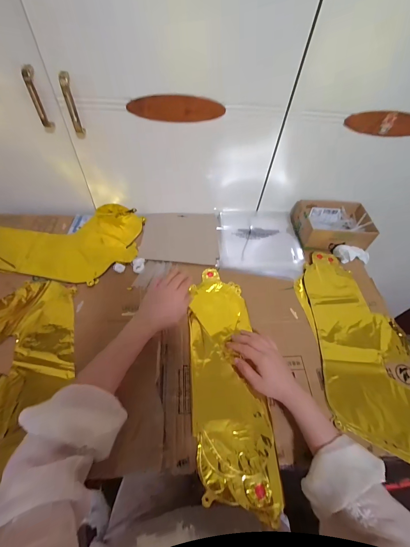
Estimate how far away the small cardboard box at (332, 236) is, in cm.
68.6
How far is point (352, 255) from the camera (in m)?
0.65
